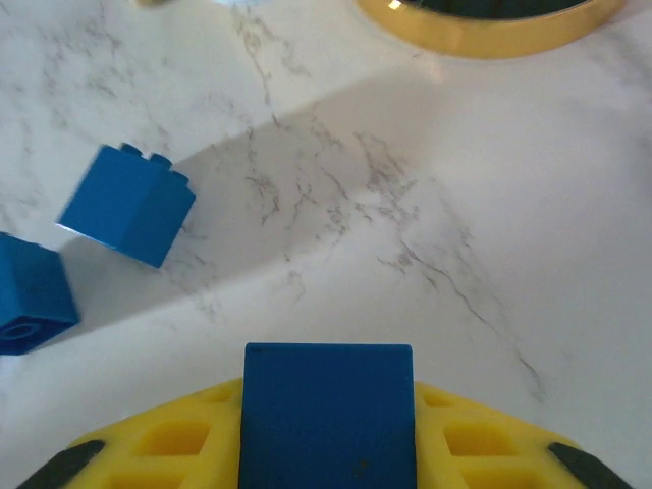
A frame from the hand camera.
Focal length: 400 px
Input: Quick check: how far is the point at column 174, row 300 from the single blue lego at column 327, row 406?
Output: 12.4 cm.
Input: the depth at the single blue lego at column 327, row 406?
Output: 7.2 cm.
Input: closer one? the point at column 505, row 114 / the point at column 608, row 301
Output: The point at column 608, row 301.
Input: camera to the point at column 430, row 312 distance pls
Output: 16.0 cm.
